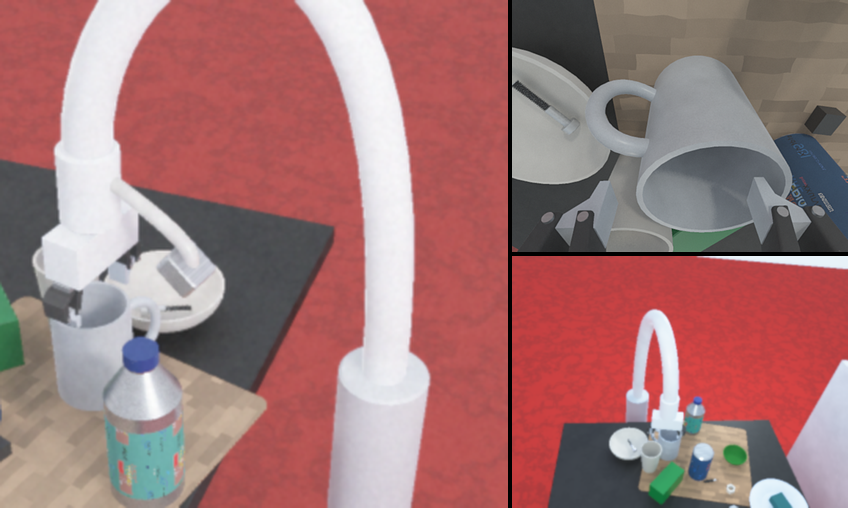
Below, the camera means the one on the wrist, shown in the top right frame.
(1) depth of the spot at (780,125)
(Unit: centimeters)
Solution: Maybe 20.1 cm.
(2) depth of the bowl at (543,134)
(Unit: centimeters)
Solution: Maybe 19.4 cm.
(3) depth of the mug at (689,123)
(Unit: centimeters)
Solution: Maybe 8.8 cm.
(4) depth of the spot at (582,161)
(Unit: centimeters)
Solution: Maybe 19.6 cm.
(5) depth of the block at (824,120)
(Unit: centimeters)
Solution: Maybe 18.0 cm.
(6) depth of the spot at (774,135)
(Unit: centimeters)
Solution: Maybe 20.9 cm.
